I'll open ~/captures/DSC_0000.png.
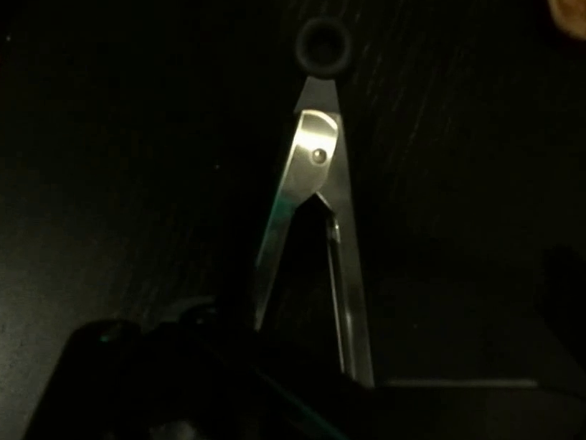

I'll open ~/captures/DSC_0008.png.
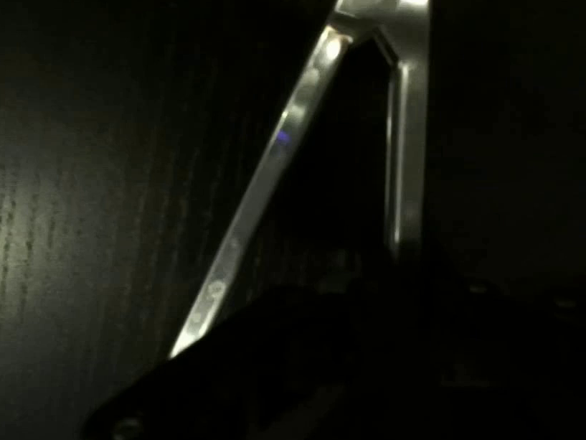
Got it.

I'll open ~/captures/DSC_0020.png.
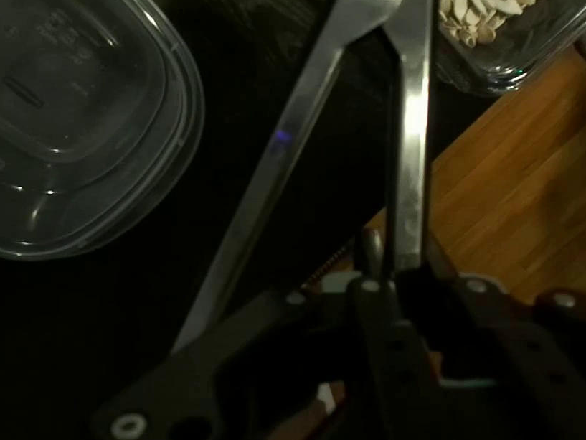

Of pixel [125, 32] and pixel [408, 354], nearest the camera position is pixel [408, 354].
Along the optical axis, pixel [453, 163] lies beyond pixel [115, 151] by 95.8 cm.
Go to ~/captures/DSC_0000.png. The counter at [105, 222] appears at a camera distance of 17.8 cm.
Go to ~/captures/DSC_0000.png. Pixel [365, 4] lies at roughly 19.6 cm from the camera.
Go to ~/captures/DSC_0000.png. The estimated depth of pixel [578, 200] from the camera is 22.3 cm.
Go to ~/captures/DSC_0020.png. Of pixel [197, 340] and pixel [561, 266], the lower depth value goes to pixel [197, 340].
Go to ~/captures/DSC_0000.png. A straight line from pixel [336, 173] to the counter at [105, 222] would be 8.0 cm long.
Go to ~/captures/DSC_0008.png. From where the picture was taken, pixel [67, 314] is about 16.3 cm away.
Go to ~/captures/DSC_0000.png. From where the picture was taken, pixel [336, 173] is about 17.8 cm away.
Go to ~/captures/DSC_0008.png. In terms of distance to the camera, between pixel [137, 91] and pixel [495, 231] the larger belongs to pixel [495, 231].
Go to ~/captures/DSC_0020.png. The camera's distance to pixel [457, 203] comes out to 134.7 cm.
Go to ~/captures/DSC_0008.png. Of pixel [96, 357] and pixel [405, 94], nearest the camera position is pixel [405, 94].
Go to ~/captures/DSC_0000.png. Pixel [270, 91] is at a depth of 18.9 cm.
